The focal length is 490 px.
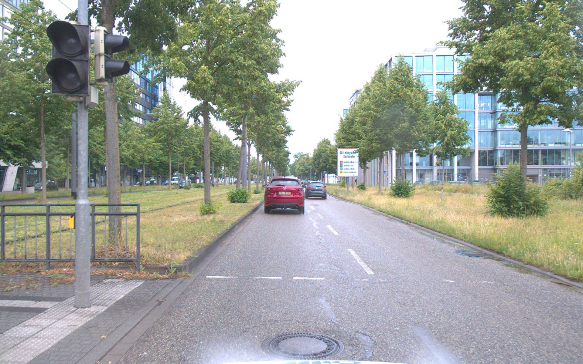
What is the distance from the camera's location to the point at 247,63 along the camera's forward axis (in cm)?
1642

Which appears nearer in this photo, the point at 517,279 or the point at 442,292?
the point at 442,292

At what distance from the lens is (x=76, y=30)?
5172 mm

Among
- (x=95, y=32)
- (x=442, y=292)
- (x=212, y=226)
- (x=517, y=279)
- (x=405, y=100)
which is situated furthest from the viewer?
(x=405, y=100)

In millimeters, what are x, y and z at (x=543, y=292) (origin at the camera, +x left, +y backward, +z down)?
(-3466, -6883, 1526)

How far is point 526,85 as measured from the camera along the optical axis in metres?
17.4

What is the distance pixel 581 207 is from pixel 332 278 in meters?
18.0

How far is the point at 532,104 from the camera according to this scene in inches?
720

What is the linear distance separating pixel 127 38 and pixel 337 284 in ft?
14.1

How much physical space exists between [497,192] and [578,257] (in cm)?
1074

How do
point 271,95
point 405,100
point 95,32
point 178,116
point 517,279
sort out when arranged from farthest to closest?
point 178,116 → point 405,100 → point 271,95 → point 517,279 → point 95,32

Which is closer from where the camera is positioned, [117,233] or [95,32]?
[95,32]

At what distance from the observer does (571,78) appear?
1628cm

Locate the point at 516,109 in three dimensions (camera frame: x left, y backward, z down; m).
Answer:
(-8.40, -18.69, -2.54)

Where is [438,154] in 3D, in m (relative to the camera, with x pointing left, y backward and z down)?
(-8.37, -28.80, -1.39)

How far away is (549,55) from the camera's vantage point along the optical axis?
51.5 ft

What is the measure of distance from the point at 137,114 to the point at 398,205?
23675 millimetres

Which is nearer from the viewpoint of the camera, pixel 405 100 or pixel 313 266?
pixel 313 266

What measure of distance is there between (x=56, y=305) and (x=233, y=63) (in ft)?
41.2

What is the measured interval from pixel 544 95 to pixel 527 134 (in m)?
2.82

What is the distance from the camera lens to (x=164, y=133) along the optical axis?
5578 centimetres

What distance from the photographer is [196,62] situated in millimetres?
16168

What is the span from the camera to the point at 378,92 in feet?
126
